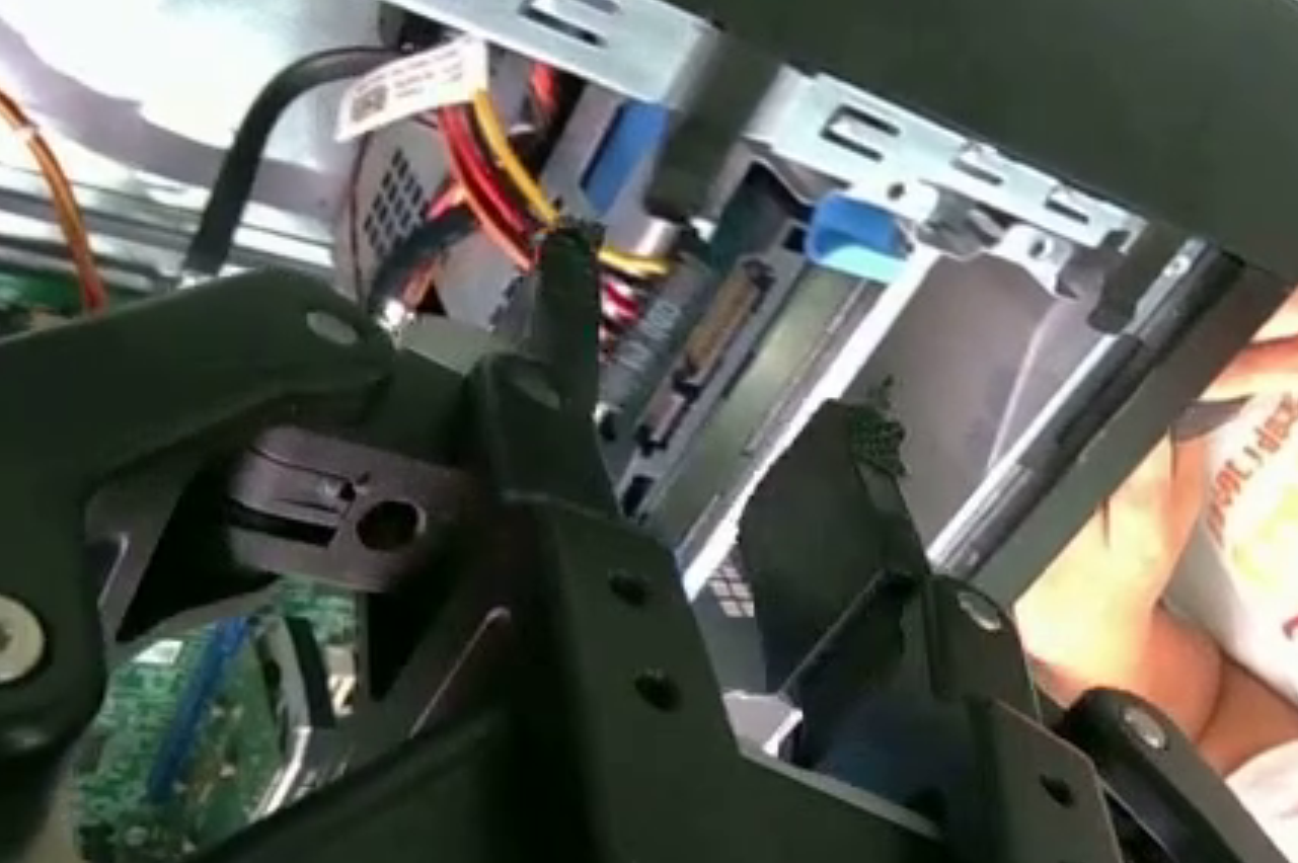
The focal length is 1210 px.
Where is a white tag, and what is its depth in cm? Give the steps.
Position in the image: (436, 77)
Edge pixels: (342, 111), (485, 61)
Span in pixels = √((485 − 342)² + (111 − 61)²) = 151 px
True span ≈ 2.3 cm
Depth = focal length × true span ÷ span in pixels = 1210 × 2.3 ÷ 151 = 18.4 cm
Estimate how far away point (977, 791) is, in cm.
9.0
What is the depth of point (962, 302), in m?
0.267
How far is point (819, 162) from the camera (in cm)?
16.2
